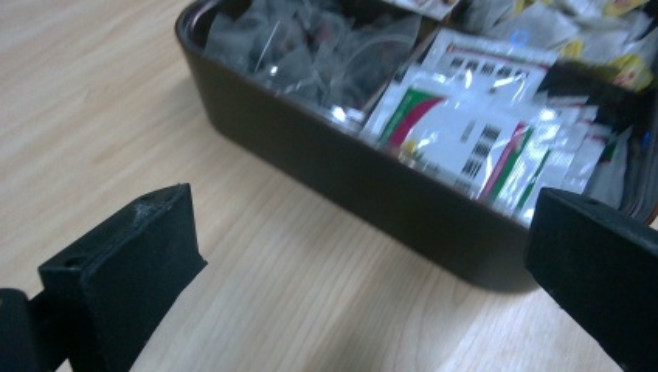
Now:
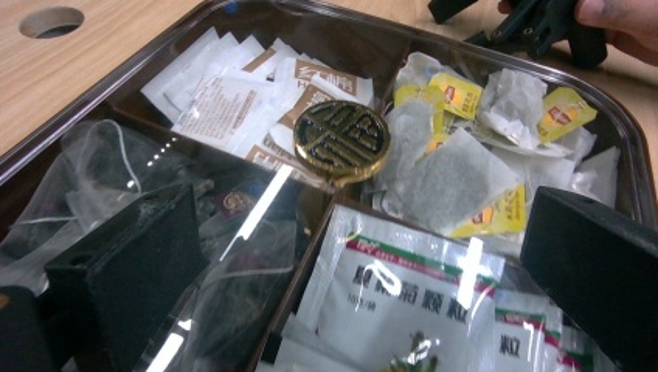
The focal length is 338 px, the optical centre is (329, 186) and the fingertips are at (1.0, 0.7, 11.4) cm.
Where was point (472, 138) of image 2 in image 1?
[544, 9]
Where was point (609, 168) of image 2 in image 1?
[654, 38]
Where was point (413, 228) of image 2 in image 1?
[494, 41]
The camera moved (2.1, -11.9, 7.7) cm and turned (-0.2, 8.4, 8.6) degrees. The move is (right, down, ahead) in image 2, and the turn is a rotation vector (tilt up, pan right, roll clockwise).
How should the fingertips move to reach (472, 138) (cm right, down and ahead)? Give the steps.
Match in image 1: (544, 9)
Lens distortion: small
Corrected for the turn = (544, 9) rotated by (0.2, -8.4, -8.6) degrees = (454, -4)
Shift in y = -4 − 138 = -142 px
Pixels from centre = -4 − 186 = -190 px
Depth = (focal length × move down − pixels from centre × move ahead) ÷ shift = (338 × (-11.9) − (-190) × 7.7) ÷ (-142) = (-4022.2 − (-1463)) ÷ (-142) = -2559.2 ÷ (-142) = 18.0 cm
Right of the camera = (x − centre x) × depth ÷ focal length = (472 − 329) × 18.0 ÷ 338 = 7.6 cm
Down from the camera = (y − centre y) × depth ÷ focal length = (138 − 186) × 18.0 ÷ 338 = -2.6 cm
Offset = (right, down, depth) − fingertips = (7.6, -2.6, 18.0) − (1.0, 0.7, 11.4) = (6.6, -3.3, 6.6) cm
Between the fingers? no
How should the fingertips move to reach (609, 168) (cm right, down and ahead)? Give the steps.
Match in image 1: (654, 38)
Lens distortion: small
Corrected for the turn = (654, 38) rotated by (0.2, -8.4, -8.6) degrees = (549, 15)
Shift in y = 15 − 168 = -153 px
Pixels from centre = 15 − 186 = -171 px
Depth = (focal length × move down − pixels from centre × move ahead) ÷ shift = (338 × (-11.9) − (-171) × 7.7) ÷ (-153) = (-4022.2 − (-1316.7)) ÷ (-153) = -2705.5 ÷ (-153) = 17.7 cm
Right of the camera ≈ 14.9 cm
Down from the camera ≈ -1.0 cm
Offset = (right, down, depth) − fingertips = (14.9, -1.0, 17.7) − (1.0, 0.7, 11.4) = (13.9, -1.7, 6.3) cm
Between the fingers? no
